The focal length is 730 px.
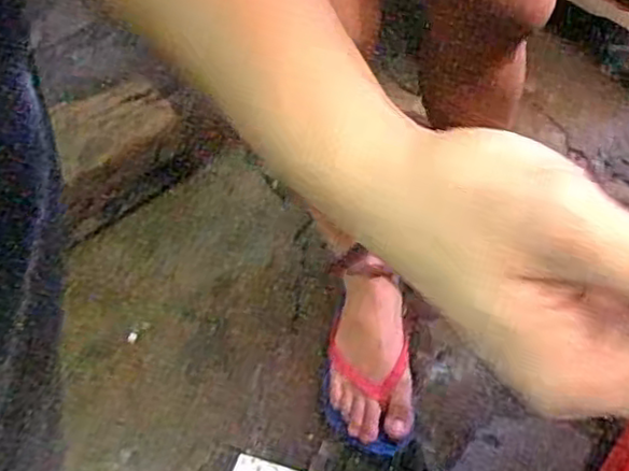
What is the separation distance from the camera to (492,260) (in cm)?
20.7

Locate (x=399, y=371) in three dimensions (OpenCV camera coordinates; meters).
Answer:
(0.113, 0.170, 0.972)

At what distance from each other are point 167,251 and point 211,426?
264 mm

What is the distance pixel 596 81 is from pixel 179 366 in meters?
0.81

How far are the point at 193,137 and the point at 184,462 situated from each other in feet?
1.57

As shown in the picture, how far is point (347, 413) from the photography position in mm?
967

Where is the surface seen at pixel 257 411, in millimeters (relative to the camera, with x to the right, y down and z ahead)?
(-67, 222, 1020)

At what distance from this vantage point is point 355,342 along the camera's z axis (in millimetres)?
1004

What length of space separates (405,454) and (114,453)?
1.173 ft

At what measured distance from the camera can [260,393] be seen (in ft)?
3.39

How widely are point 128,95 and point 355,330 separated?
48.8 cm

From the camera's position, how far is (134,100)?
112.0 cm

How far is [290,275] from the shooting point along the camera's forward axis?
3.653ft

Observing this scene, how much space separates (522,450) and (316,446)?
0.26 meters

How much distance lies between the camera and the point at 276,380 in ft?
3.41

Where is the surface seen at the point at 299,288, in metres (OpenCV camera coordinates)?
(-0.017, 0.072, 1.096)

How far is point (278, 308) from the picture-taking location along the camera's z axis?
1.09 meters

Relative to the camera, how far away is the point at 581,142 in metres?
1.20
